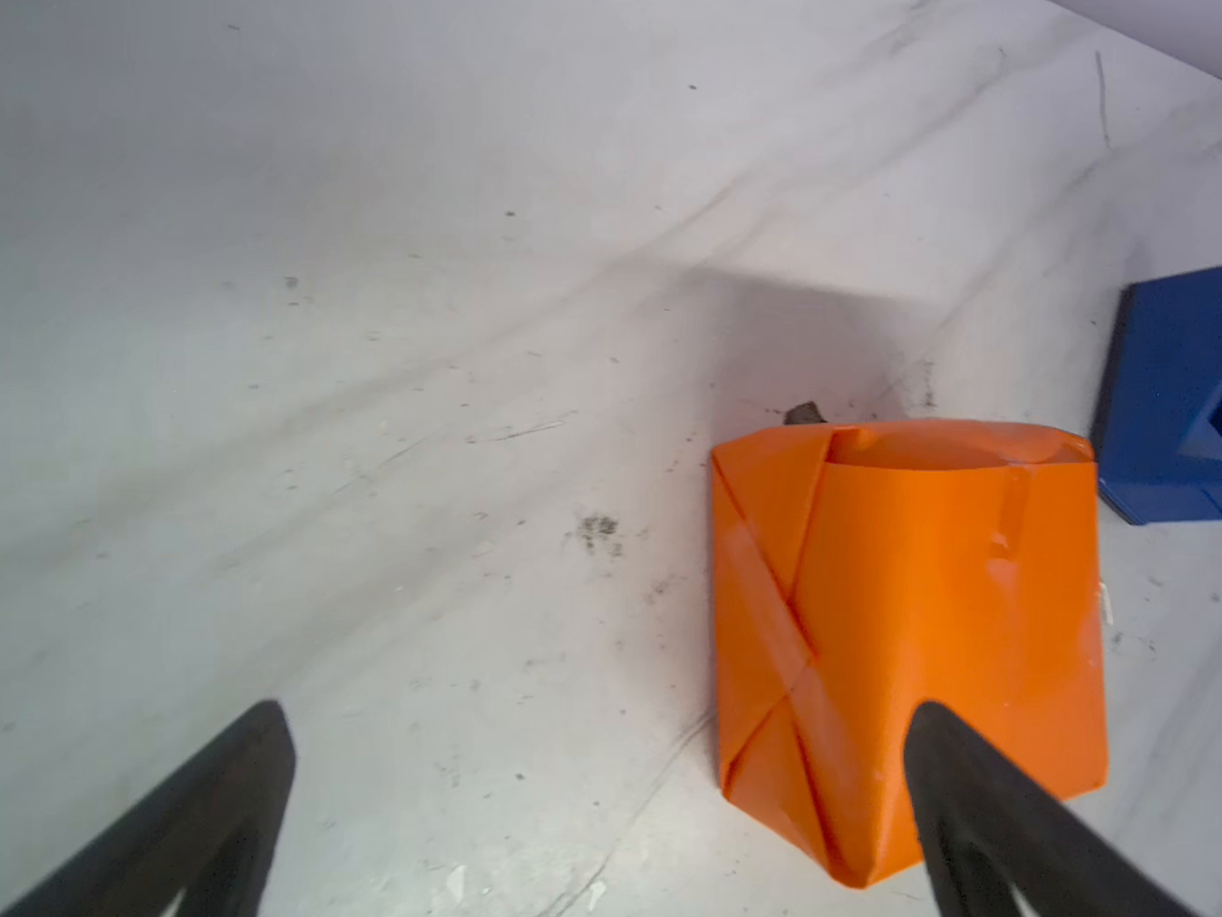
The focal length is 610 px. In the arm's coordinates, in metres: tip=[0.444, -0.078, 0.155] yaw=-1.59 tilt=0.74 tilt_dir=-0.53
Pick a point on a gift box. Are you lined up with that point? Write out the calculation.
Gift box: at (906, 542)
Where the gripper would land if it went straight down: (439, 608)
Error right in the picture: about 0.136 m
Error up in the picture: about 0.022 m
Picture right, in the arm's axes = (cos(yaw), sin(yaw)) = (cos(-1.59), sin(-1.59)) = (-0.019, -1.000)
Picture up, in the arm's axes = (-sin(yaw), cos(yaw)) = (1.000, -0.019)
Move = error right * picture right + error up * picture up = 0.136 * (-0.019, -1.000) + 0.022 * (1.000, -0.019) = (0.019, -0.136) m
Target = tip + move = (0.444, -0.078) + (0.019, -0.136) = (0.463, -0.214) m
Distance to move = sqrt(0.019^2 + (-0.136)^2) = 0.137 m
Lined up (within 0.02 m)? 0.137 >= 0.02, so no
